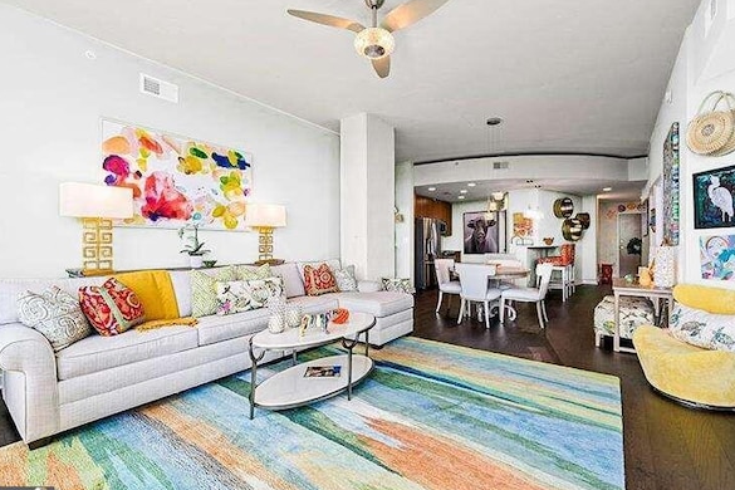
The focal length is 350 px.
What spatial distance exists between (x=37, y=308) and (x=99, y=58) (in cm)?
227

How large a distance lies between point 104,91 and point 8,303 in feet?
6.35

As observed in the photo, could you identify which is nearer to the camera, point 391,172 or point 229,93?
point 229,93

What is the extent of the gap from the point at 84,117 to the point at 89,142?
0.21m

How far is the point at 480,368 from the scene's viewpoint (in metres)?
3.11

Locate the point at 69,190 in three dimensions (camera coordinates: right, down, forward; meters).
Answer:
(-2.26, -0.42, 2.76)

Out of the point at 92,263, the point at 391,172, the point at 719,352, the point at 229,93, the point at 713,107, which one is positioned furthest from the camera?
the point at 391,172

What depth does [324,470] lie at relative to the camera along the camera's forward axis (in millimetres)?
1772

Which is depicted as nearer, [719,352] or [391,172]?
[719,352]

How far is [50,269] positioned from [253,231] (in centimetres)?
189

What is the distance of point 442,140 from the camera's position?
6008 millimetres

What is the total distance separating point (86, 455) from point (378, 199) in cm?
394

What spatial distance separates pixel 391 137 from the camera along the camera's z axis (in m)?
5.26

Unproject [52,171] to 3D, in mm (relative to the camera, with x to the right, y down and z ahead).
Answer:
(-2538, -593, 2931)

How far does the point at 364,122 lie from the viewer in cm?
478

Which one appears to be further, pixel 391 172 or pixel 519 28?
pixel 391 172

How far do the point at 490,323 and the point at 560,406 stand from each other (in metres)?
2.47

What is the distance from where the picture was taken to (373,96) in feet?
13.9

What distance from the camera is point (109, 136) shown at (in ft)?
10.6

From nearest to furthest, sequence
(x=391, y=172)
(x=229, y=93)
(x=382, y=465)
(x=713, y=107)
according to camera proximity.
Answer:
(x=382, y=465), (x=713, y=107), (x=229, y=93), (x=391, y=172)

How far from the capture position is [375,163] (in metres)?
4.94

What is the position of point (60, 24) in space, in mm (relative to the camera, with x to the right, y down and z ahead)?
(-2492, -1797, 2959)

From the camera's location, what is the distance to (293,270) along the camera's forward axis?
4.34 m
